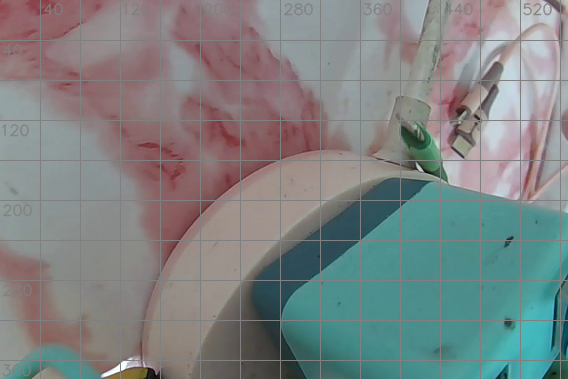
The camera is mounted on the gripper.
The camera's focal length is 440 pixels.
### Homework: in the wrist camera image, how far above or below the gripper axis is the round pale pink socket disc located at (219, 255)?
0.027 meters up

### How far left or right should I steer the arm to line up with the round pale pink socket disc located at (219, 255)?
0.003 meters right

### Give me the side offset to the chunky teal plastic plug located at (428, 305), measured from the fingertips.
0.031 meters right

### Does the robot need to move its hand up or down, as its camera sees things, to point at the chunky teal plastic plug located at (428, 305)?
up

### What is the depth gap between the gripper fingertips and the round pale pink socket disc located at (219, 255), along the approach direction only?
~0.011 meters

